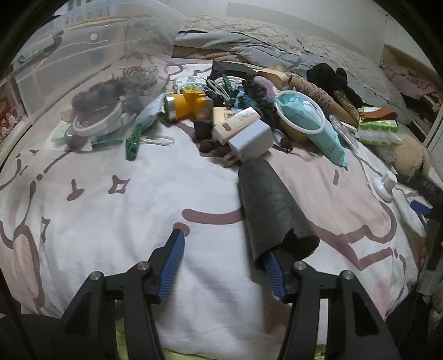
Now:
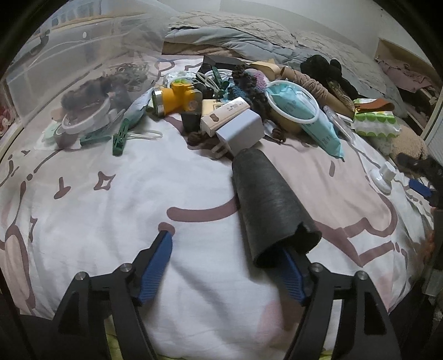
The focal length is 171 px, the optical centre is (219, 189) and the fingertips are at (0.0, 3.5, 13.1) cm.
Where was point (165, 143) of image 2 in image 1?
[177, 149]
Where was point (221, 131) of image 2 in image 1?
[232, 140]
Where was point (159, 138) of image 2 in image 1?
[171, 144]
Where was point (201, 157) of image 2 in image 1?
[213, 165]
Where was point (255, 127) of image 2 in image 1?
[265, 137]
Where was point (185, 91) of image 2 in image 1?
[196, 98]
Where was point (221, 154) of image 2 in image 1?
[232, 162]
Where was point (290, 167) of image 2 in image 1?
[296, 175]
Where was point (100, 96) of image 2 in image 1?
[111, 99]
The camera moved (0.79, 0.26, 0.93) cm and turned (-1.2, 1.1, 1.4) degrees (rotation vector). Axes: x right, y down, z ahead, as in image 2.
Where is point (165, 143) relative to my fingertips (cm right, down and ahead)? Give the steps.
In image 1: (177, 149)
Lens distortion: small
Without the rotation = (177, 149) rotated by (1.2, -1.1, -1.4) degrees = (172, 146)
Shift in x = 172 - 165 = 7 px, too small to triangulate
Estimated depth: about 18.9 cm
Right of the camera: about -6.5 cm
Down from the camera: about -5.4 cm
Offset = (right, down, depth) - fingertips = (-6.5, -5.4, 18.9) - (0.0, 3.5, 13.1) = (-6.5, -8.9, 5.8) cm
Between the fingers? no
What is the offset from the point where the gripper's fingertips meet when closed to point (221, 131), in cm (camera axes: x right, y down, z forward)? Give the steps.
In image 1: (232, 140)
Lens distortion: small
Without the rotation = (232, 140) rotated by (1.2, -1.1, -1.4) degrees = (228, 136)
Shift in x = 228 - 221 = 7 px, too small to triangulate
Estimated depth: about 16.4 cm
Right of the camera: about 0.1 cm
Down from the camera: about -5.8 cm
Offset = (right, down, depth) - fingertips = (0.1, -5.8, 16.4) - (0.0, 3.5, 13.1) = (0.1, -9.3, 3.3) cm
Between the fingers? no
